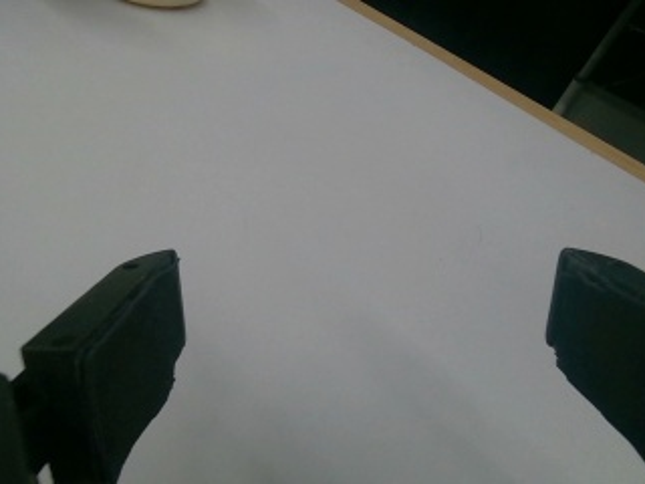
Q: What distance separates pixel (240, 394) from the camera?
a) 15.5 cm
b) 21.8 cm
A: a)
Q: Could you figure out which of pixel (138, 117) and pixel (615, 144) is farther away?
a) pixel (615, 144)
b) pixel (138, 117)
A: a)
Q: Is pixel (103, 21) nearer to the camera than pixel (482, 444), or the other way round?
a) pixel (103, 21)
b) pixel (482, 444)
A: b)
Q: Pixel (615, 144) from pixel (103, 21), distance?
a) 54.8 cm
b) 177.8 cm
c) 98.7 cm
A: b)
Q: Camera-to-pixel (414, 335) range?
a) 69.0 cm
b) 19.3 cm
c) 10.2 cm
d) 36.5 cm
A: b)
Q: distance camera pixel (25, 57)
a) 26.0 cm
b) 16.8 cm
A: a)
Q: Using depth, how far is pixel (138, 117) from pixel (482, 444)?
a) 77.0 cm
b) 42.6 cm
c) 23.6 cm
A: c)
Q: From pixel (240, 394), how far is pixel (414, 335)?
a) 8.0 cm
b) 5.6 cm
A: a)
